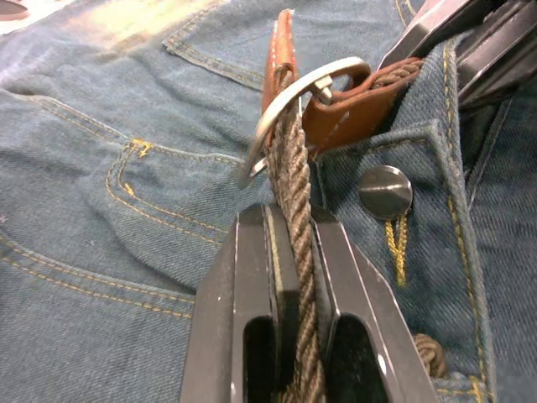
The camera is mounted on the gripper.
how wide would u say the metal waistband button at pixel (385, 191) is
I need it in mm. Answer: Roughly 15 mm.
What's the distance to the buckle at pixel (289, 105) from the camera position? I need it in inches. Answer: It's roughly 3 in from the lens.
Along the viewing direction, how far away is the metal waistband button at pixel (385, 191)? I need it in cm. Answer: The metal waistband button at pixel (385, 191) sits about 10 cm away.
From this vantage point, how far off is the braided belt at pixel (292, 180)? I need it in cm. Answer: Around 7 cm.
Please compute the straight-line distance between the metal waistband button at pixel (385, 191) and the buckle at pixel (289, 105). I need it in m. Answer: roughly 0.04 m
